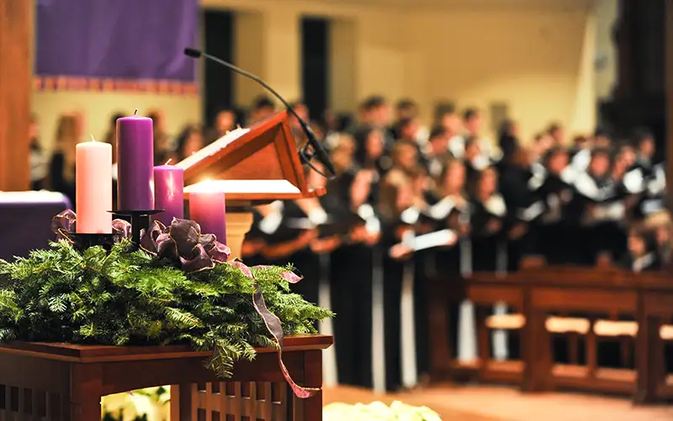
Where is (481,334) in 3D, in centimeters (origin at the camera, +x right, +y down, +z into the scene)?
(103, 88, 1620)

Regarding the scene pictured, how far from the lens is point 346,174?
626 inches

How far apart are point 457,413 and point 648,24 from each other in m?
22.6

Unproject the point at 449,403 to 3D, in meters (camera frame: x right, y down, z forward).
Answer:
(0.71, 1.20, 14.21)

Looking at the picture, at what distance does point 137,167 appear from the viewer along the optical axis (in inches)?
163

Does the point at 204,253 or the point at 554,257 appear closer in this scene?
the point at 204,253

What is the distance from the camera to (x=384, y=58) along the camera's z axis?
30.2 m

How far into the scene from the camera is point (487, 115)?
3104 cm

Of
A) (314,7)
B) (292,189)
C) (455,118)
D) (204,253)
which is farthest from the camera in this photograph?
(314,7)

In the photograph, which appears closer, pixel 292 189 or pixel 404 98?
pixel 292 189

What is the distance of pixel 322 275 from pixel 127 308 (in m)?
10.6

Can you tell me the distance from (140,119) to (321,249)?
10070mm

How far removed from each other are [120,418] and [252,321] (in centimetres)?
175

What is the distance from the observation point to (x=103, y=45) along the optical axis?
33.1ft

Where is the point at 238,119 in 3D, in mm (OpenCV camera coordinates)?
(-896, -827, 20847)

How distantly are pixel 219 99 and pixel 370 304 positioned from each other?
45.6 feet

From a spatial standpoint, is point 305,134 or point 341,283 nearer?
point 305,134

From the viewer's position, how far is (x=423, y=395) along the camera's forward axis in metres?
15.2

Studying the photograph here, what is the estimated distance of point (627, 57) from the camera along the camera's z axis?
96.0 ft

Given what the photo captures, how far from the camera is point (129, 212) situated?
13.6 ft

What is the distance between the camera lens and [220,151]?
564 centimetres

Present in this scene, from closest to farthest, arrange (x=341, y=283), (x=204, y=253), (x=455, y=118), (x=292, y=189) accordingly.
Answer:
(x=204, y=253)
(x=292, y=189)
(x=341, y=283)
(x=455, y=118)

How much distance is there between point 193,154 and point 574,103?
26.4 meters
